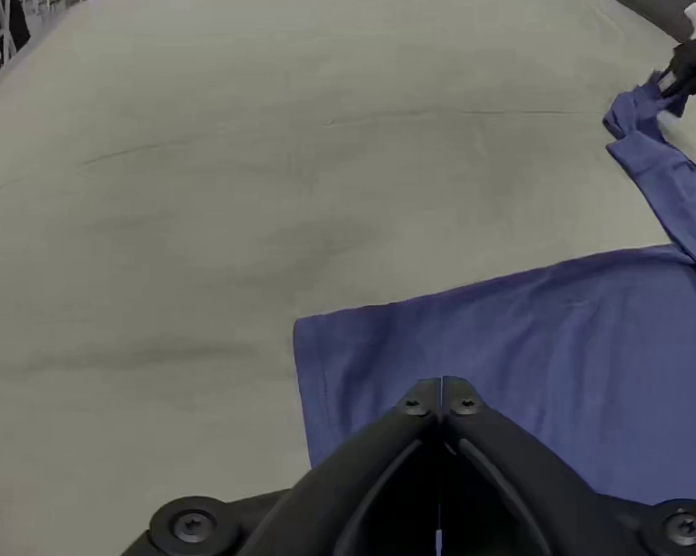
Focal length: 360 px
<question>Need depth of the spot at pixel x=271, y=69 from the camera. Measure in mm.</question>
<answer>approx. 384 millimetres</answer>
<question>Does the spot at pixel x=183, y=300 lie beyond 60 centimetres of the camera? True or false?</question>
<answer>false</answer>
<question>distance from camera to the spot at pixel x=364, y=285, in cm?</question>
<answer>approx. 23.8 centimetres</answer>
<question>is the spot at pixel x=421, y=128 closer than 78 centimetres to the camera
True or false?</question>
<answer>true</answer>
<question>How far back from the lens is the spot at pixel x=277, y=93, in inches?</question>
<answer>approx. 13.9 inches</answer>
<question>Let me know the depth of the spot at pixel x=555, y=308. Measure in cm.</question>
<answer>approx. 21.7 centimetres</answer>
